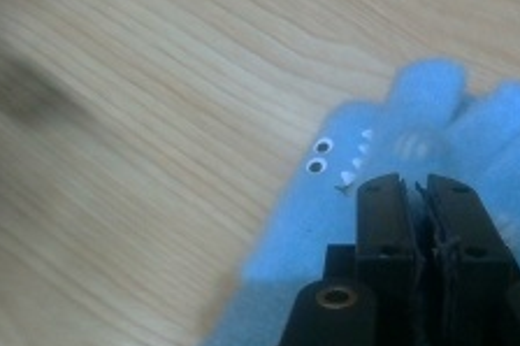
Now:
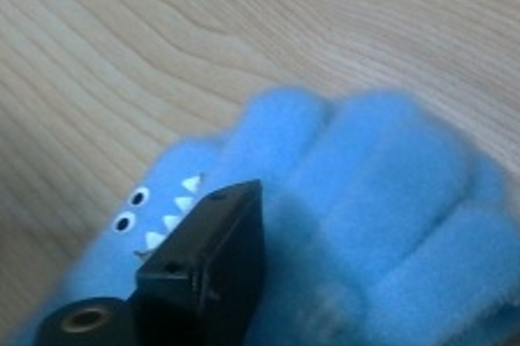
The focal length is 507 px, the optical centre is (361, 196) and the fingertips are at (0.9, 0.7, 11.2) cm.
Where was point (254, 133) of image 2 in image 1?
[410, 94]
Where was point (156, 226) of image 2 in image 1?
[348, 167]
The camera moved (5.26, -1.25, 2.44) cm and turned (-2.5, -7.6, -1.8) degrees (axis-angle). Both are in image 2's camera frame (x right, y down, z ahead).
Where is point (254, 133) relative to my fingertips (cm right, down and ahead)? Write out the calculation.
Match in image 1: (410, 94)
Lens distortion: small
Corrected for the turn = (410, 94) rotated by (2.5, 7.6, 1.8) degrees = (484, 71)
Disparity in x = 484 - 254 = 230 px
Pixels from centre = 484 - 361 = 123 px
Depth = (focal length · move right - pixels from centre · move ahead) / disparity = (507 · 5.26 - 123 · 2.44) / 230 = (2666.82 - 300.12) / 230 = 2366.7 / 230 = 10.3 cm
Right of the camera = (x - centre x) · depth / focal length = (254 - 361) · 10.3 / 507 = -2.2 cm
Down from the camera = (y - centre y) · depth / focal length = (133 - 196) · 10.3 / 507 = -1.3 cm
From the fingertips = (right, down, depth) - fingertips = (-2.2, -1.3, 10.3) - (0.9, 0.7, 11.2) = (-3.1, -2.0, -0.9) cm
Is that point where the fingertips would close? no
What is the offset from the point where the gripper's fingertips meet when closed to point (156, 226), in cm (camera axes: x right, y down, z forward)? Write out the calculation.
Match in image 1: (348, 167)
Lens distortion: small
Corrected for the turn = (348, 167) rotated by (2.5, 7.6, 1.8) degrees = (417, 145)
Disparity in x = 417 - 156 = 261 px
Pixels from centre = 417 - 361 = 56 px
Depth = (focal length · move right - pixels from centre · move ahead) / disparity = (507 · 5.26 - 56 · 2.44) / 261 = (2666.82 - 136.64) / 261 = 2530.18 / 261 = 9.7 cm
Right of the camera = (x - centre x) · depth / focal length = (156 - 361) · 9.7 / 507 = -3.9 cm
Down from the camera = (y - centre y) · depth / focal length = (226 - 196) · 9.7 / 507 = 0.6 cm
From the fingertips = (right, down, depth) - fingertips = (-3.9, 0.6, 9.7) - (0.9, 0.7, 11.2) = (-4.8, -0.1, -1.5) cm
Is that point where the fingertips would close? maybe
